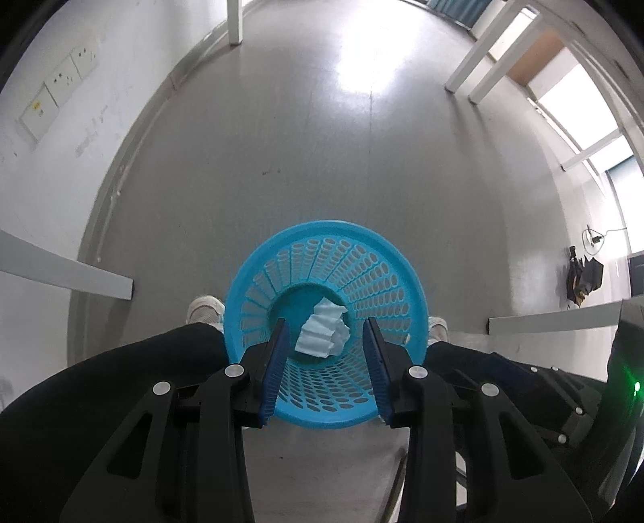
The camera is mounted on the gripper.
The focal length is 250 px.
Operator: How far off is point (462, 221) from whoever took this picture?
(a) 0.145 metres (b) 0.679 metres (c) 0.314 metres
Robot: (b) 0.679 metres
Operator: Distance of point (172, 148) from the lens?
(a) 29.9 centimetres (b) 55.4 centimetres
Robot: (b) 55.4 centimetres
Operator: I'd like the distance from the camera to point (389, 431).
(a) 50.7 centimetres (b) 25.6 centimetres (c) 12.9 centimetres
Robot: (a) 50.7 centimetres
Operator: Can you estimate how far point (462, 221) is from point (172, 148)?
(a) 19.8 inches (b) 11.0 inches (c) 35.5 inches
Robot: (c) 35.5 inches
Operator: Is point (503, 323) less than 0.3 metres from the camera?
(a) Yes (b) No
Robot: (b) No
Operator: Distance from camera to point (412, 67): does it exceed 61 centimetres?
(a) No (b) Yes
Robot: (b) Yes
